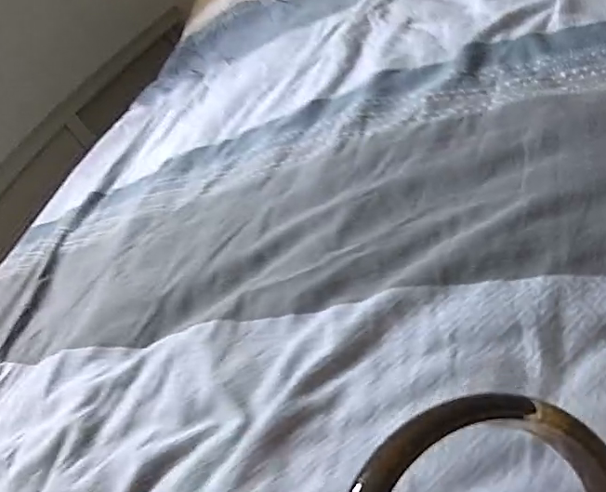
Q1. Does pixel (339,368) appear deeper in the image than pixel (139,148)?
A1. no

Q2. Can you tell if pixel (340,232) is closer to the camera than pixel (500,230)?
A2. no

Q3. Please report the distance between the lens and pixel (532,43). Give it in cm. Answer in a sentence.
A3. The camera is 38.3 cm from pixel (532,43).

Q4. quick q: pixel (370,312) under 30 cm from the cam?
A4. yes

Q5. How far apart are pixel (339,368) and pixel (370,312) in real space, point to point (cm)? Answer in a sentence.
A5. I'd say 3.1 cm.

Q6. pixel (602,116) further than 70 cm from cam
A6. no

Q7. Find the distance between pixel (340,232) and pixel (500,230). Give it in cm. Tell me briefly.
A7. Looks like 9.7 cm.

